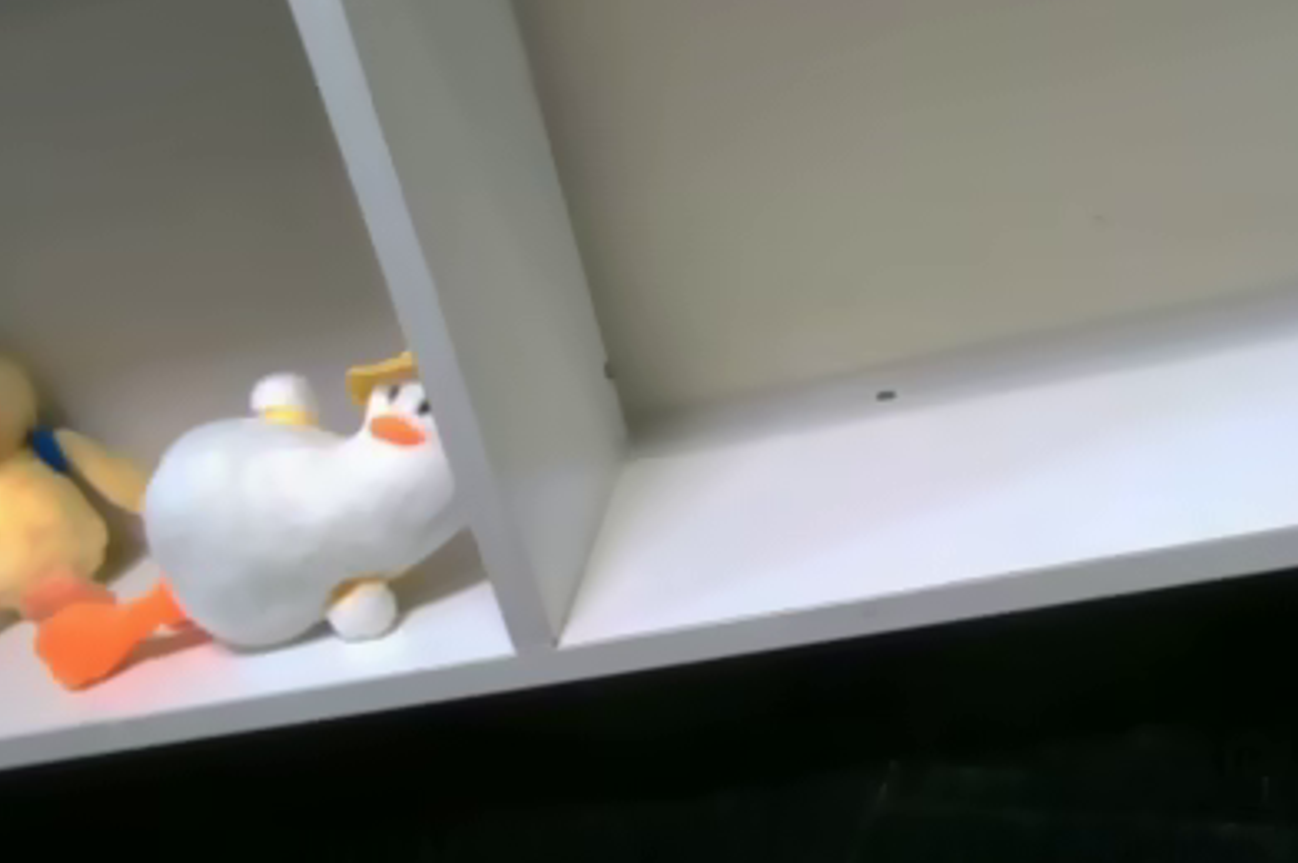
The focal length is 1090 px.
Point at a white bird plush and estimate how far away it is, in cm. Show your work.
Pixel: (297, 512)
Opposite edges: (220, 422), (258, 644)
Size in pixels = √((258 - 220)² + (644 - 422)²) = 225 px
Real size ≈ 7.4 cm
Distance = focal length × real size / size in pixels = 1090 × 7.4 / 225 = 35.8 cm
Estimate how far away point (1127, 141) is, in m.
0.431
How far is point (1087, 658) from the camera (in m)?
0.400
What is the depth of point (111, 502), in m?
0.471
